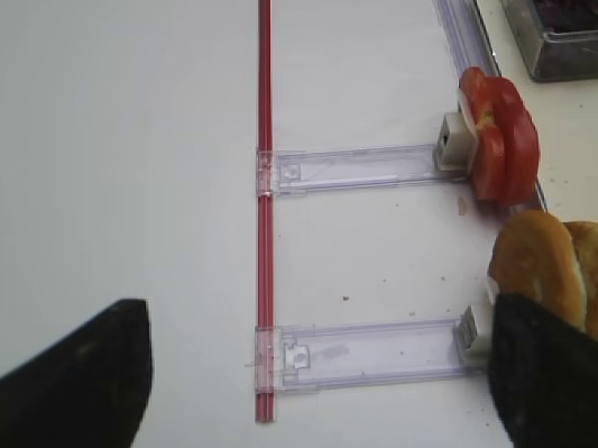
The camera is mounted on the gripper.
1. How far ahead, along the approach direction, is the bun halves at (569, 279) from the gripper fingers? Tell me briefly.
Close to 12.0cm.
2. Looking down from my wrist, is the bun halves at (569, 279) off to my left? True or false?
false
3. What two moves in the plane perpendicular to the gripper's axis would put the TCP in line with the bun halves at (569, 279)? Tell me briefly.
Move the gripper 11.5cm right and 5.2cm down.
